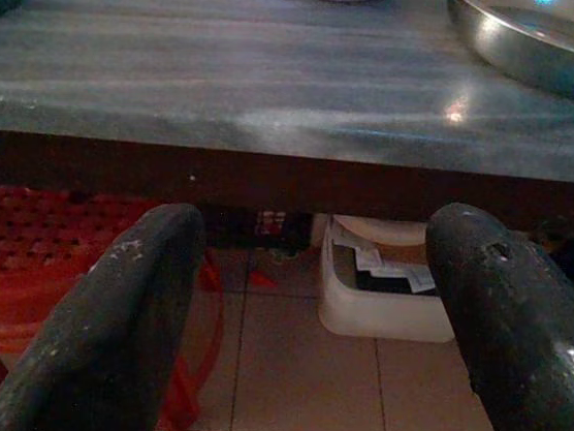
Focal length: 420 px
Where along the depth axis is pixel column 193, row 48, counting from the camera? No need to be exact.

About 0.20 meters from the camera.

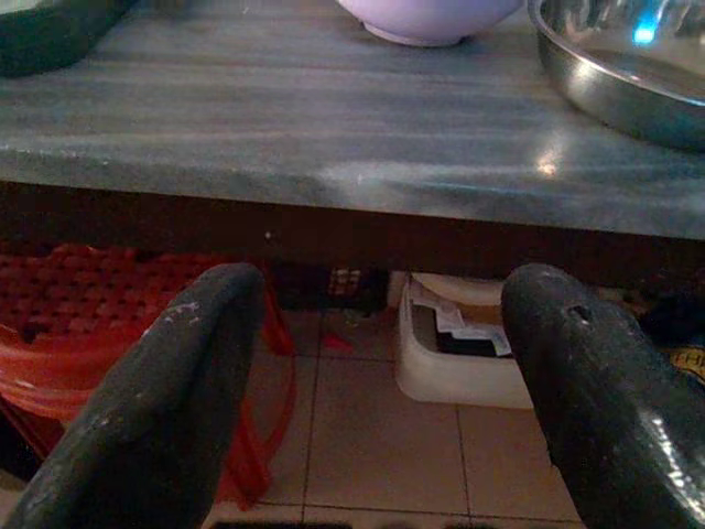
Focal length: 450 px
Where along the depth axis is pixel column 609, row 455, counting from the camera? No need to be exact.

About 0.06 meters from the camera.

